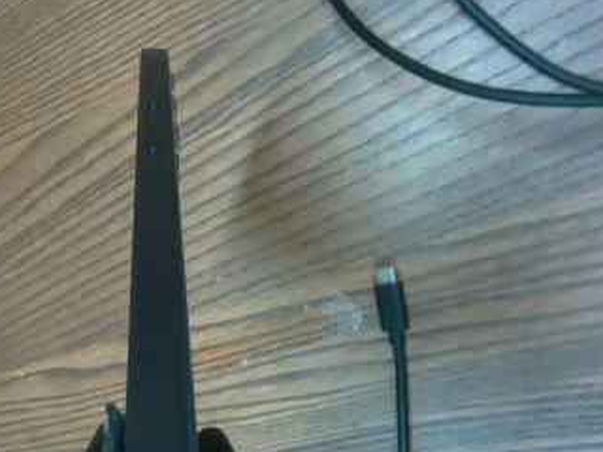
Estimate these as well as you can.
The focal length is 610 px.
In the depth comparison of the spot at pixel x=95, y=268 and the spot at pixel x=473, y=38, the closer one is the spot at pixel x=473, y=38.
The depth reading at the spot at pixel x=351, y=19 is 10.7 inches.
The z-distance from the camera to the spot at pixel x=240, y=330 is 11.5 inches.
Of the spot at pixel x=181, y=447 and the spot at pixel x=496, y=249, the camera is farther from the spot at pixel x=496, y=249.
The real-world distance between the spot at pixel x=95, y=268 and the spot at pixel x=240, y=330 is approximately 3.4 inches.
